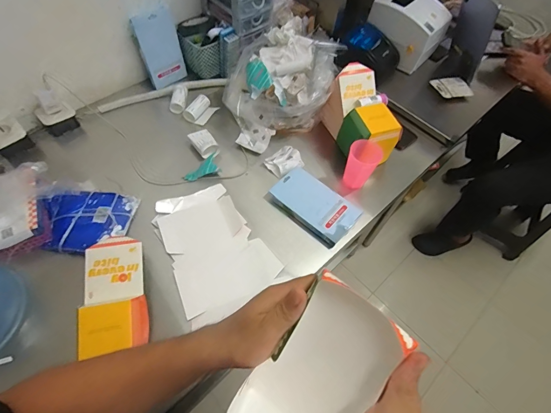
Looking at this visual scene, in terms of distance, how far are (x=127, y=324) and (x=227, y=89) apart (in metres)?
0.676

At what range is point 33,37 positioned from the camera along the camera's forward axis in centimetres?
86.3

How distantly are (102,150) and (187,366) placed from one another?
74.0 cm

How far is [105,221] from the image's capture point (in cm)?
71.4

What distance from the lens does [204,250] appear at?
2.353 ft

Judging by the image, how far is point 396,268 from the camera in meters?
1.589

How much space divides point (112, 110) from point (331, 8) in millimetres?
740

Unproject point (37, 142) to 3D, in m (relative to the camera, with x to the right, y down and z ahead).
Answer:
(-0.632, -0.170, 0.854)

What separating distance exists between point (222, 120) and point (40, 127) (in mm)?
488

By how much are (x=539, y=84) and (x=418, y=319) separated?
102.5cm

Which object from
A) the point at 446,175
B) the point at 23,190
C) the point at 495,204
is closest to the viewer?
the point at 23,190

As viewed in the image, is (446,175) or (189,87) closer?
(189,87)

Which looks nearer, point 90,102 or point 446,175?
point 90,102

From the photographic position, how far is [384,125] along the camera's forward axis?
2.635 ft

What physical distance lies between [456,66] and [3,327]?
1455mm

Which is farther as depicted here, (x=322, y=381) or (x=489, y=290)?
(x=489, y=290)

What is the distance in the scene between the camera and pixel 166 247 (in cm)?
70.4

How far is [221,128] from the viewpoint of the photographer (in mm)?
927

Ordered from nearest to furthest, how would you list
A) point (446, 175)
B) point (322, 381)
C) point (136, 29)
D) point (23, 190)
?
point (322, 381) < point (23, 190) < point (136, 29) < point (446, 175)

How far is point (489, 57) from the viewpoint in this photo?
1.185 metres

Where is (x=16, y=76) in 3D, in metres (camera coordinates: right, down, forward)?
(-0.709, -0.355, 0.881)

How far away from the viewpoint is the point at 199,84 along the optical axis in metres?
1.042

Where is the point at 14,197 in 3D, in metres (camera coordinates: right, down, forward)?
(-0.542, -0.018, 0.668)
